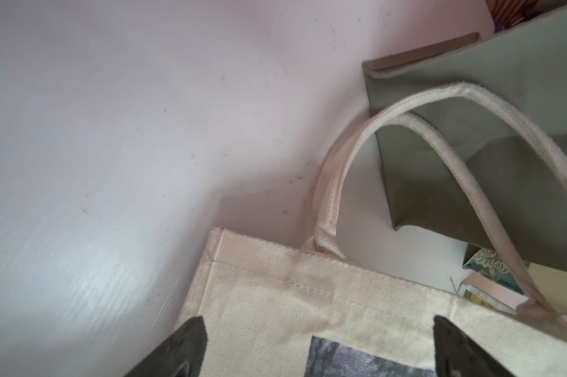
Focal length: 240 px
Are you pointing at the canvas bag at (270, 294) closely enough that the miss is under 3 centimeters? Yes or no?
no
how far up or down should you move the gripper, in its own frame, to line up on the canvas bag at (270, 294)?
4.8 centimeters down
